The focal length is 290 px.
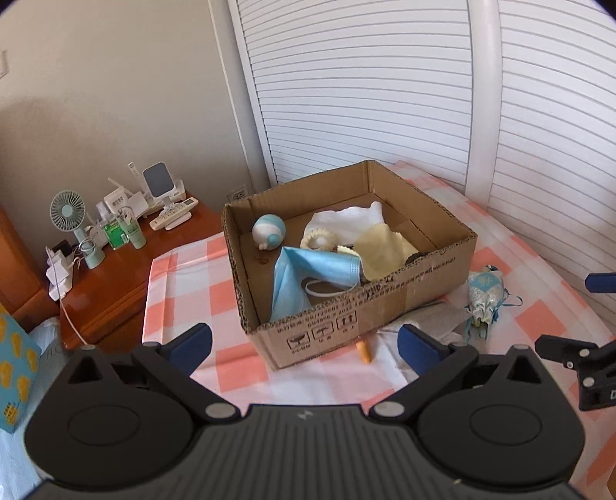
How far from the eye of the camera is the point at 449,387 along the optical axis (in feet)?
0.219

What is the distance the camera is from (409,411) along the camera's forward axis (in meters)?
0.057

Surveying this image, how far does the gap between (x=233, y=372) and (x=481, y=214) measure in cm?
42.4

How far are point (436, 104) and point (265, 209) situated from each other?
0.368 m

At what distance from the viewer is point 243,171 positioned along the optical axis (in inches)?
39.68

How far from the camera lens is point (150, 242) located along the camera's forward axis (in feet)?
1.982

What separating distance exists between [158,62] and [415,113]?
729 mm

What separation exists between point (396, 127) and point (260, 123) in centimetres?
53.2

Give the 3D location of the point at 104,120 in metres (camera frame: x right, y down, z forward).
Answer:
(-0.574, -0.390, 0.601)

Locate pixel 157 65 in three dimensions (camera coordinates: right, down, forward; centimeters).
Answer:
(-43.9, -56.7, 63.0)

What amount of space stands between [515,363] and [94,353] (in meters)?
0.139

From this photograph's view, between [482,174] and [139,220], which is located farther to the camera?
[139,220]

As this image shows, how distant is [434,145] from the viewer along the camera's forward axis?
0.494 meters

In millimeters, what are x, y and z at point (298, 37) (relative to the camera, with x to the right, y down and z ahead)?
(-18, -546, 562)

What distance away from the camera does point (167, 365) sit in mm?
76

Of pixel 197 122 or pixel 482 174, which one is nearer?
pixel 482 174

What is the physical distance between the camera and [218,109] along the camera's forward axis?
83.2 cm

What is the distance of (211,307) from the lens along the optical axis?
35.5cm

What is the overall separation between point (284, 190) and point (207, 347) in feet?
1.101

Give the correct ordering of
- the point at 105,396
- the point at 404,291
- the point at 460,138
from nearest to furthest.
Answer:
the point at 105,396 → the point at 404,291 → the point at 460,138

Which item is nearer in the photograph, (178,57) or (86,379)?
(86,379)

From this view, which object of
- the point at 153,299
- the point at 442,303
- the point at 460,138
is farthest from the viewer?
the point at 460,138

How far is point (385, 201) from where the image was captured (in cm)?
44.1
